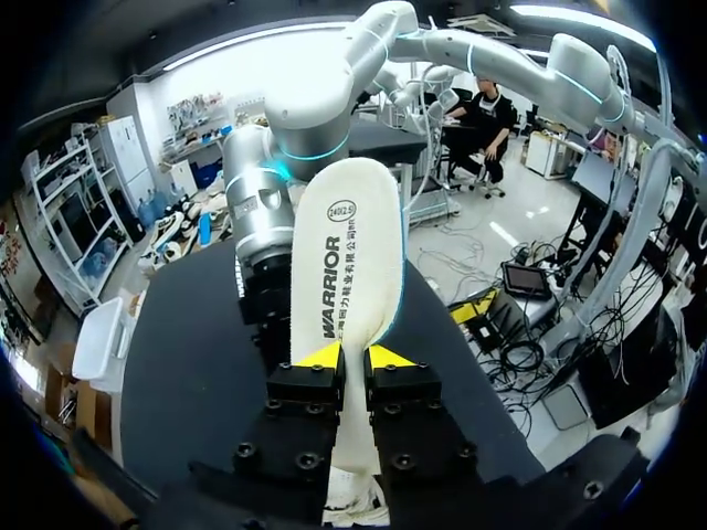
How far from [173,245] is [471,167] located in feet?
9.061

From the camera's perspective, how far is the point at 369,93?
3.434 ft

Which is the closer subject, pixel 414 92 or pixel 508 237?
pixel 414 92

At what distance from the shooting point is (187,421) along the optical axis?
0.760 ft

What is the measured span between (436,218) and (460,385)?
1793 millimetres

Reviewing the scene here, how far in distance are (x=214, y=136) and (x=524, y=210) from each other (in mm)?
4807

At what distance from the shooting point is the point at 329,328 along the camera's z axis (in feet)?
0.397

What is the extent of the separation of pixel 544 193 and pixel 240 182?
346.0 cm

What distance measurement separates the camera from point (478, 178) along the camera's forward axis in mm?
2272

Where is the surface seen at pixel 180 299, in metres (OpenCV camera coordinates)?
(-0.414, 0.095, 0.433)

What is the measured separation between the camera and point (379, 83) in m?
0.985

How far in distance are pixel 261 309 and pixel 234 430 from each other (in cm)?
20.3

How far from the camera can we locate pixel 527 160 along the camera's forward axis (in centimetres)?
288.4

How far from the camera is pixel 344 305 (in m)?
0.117

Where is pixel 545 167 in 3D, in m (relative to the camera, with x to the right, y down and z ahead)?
(3.018, -1.472, 2.586)

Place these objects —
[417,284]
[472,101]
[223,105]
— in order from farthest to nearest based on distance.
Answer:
[223,105] → [472,101] → [417,284]

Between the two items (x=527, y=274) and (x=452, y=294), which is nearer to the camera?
(x=527, y=274)

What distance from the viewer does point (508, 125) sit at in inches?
64.30

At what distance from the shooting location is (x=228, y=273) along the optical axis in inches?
19.12

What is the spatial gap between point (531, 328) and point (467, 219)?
4.279ft

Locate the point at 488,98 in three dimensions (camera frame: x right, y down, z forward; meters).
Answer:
(1.315, -1.590, 1.618)

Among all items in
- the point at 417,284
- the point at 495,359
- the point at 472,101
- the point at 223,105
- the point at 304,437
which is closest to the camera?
the point at 304,437

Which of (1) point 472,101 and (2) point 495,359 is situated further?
(1) point 472,101
